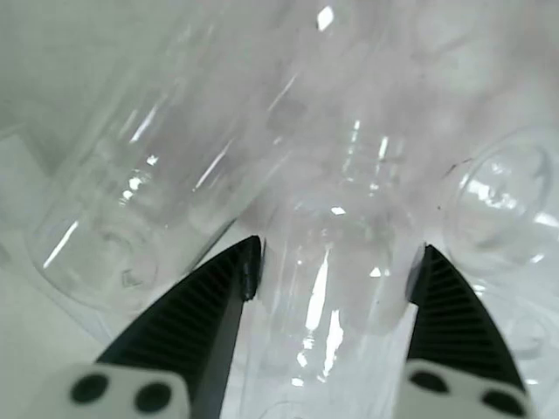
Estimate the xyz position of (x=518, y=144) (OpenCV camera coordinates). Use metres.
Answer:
(0.070, -0.020, 0.120)

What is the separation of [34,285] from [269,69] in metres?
0.107

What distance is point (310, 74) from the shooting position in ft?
0.361

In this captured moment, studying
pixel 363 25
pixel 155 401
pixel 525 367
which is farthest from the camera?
pixel 525 367

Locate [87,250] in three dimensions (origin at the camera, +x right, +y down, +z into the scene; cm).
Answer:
(-6.6, 1.3, 13.1)

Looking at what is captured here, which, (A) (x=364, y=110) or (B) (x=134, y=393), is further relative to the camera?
(A) (x=364, y=110)

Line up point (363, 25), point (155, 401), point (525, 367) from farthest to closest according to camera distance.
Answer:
point (525, 367) > point (363, 25) > point (155, 401)

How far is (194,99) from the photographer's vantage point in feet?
0.368

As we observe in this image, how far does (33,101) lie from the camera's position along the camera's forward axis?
11.1 cm

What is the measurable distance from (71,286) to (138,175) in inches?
1.93

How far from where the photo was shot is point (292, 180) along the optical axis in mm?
123

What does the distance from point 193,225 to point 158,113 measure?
36 millimetres

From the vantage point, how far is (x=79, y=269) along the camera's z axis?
0.438ft

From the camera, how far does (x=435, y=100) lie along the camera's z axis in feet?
0.373

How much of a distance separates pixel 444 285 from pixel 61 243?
0.119 metres

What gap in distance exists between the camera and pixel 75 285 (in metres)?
0.136

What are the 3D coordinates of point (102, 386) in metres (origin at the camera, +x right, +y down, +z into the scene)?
(-0.034, 0.032, 0.072)

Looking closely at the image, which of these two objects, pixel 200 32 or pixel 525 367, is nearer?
pixel 200 32

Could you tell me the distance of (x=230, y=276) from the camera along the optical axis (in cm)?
11.4

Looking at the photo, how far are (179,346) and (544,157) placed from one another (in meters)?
0.118

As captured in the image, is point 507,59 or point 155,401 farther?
point 507,59

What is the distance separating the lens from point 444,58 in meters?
0.109

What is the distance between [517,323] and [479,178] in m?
0.063
